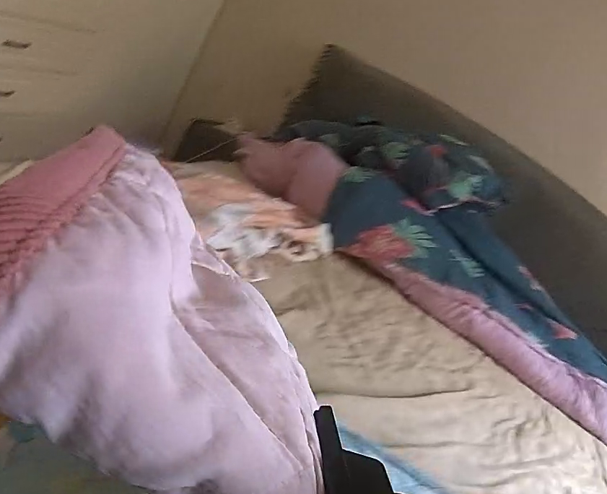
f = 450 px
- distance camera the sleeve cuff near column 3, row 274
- I'd estimate 5 centimetres.
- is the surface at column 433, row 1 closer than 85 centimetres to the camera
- no
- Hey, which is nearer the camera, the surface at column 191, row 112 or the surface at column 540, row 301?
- The surface at column 540, row 301, it seems.
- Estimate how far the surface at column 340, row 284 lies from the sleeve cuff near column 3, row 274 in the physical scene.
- Just about 98 centimetres.
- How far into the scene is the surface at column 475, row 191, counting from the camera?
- About 129 centimetres from the camera.
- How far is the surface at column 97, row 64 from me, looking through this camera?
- Maybe 179 centimetres.
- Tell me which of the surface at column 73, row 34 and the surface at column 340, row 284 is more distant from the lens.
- Farther: the surface at column 73, row 34
